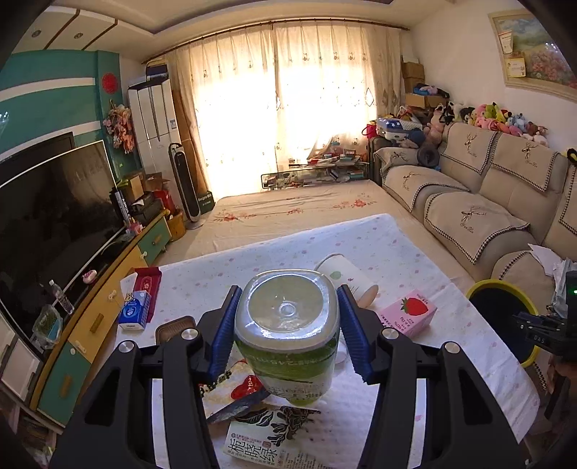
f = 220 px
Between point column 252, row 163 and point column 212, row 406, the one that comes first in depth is point column 212, row 406.
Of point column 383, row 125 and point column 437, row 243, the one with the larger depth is point column 383, row 125.
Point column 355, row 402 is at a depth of 0.2 m.
